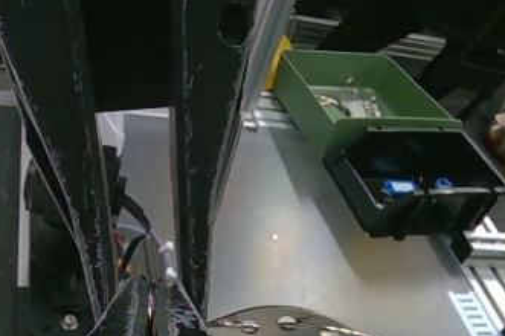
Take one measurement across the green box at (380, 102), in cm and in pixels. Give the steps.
True size ≈ 20.8 cm
Edge pixels: (281, 102), (437, 102)
Size in pixels = 437 - 281 = 156 px
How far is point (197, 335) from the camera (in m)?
0.11
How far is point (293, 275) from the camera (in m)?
0.69
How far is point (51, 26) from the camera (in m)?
0.14
